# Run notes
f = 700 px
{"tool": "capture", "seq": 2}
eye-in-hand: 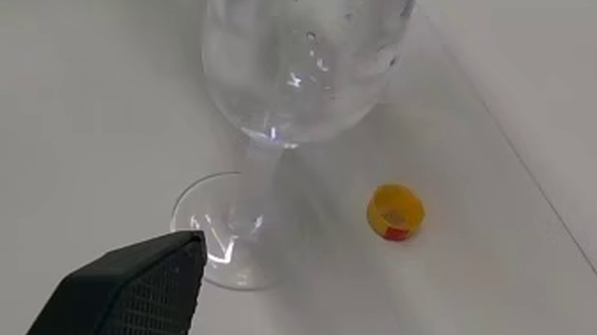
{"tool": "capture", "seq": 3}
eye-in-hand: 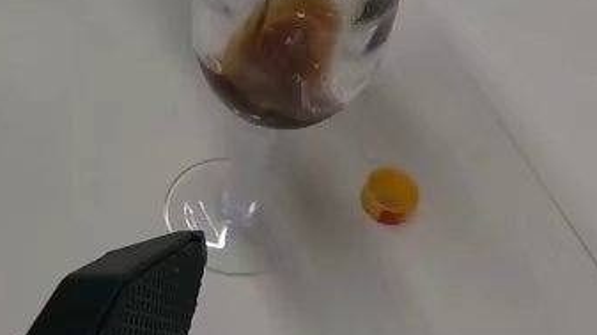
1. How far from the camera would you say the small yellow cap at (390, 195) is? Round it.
Looks like 15 inches.
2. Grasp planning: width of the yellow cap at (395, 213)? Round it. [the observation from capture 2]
Looks like 1 inch.
